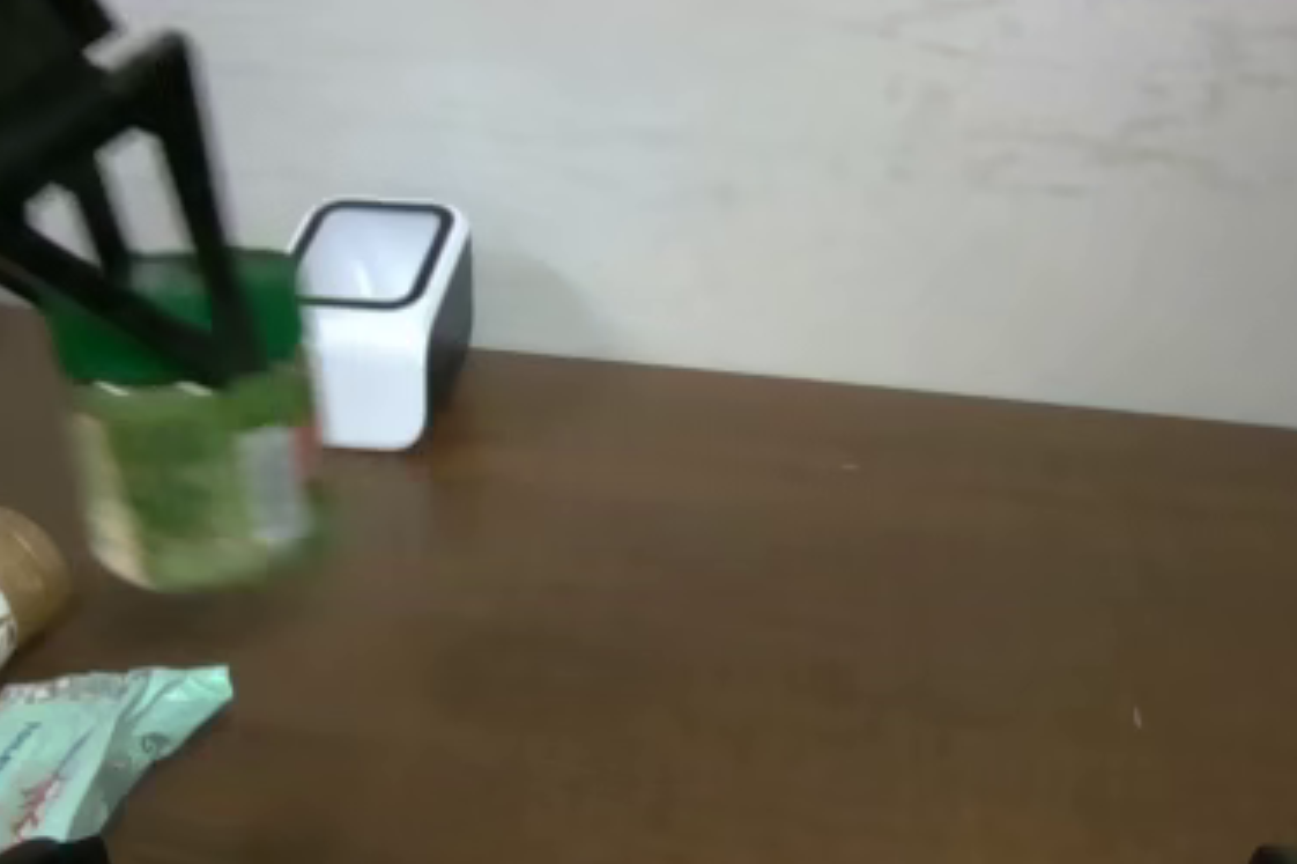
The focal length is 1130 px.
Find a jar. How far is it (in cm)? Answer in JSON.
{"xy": [195, 456], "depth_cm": 29.5}
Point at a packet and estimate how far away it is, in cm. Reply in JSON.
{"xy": [57, 744], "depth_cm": 30.2}
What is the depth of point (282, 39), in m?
0.596
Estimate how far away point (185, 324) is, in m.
0.273
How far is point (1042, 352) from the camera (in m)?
0.596
